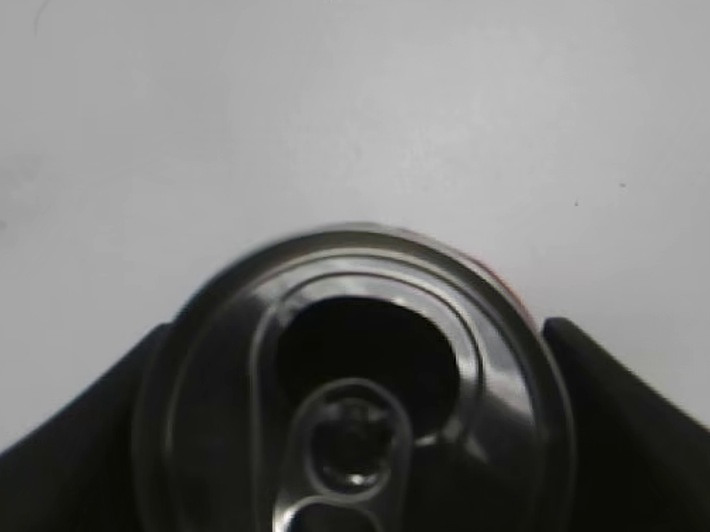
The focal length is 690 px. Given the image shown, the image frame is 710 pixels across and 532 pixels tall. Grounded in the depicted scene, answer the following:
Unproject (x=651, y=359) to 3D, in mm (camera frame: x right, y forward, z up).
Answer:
(89, 208, -28)

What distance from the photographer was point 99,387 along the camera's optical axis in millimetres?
97

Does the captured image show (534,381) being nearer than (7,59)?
Yes

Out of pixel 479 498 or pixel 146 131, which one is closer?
pixel 479 498

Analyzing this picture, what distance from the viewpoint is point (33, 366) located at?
241mm

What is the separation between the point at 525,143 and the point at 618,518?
146mm

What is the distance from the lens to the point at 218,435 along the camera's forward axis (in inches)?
3.14

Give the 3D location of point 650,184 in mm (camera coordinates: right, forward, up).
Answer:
(89, 208, 25)

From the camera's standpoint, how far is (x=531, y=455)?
0.264 ft

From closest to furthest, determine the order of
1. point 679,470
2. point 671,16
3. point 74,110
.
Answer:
point 679,470 → point 671,16 → point 74,110

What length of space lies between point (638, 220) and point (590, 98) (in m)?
0.040

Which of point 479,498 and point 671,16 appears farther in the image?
point 671,16

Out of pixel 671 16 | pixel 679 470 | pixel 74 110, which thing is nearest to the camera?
pixel 679 470

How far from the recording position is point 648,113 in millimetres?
208

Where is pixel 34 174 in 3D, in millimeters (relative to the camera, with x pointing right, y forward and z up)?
(-110, 242, 32)

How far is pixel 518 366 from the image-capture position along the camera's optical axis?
0.274 ft

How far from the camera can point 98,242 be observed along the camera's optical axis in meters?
0.238

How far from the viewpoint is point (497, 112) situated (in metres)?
0.215

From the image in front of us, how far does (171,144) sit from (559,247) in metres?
0.131

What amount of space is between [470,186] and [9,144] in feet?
0.524

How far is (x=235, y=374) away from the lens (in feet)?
0.267

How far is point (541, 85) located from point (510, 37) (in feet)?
0.060

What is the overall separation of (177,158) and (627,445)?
0.605ft
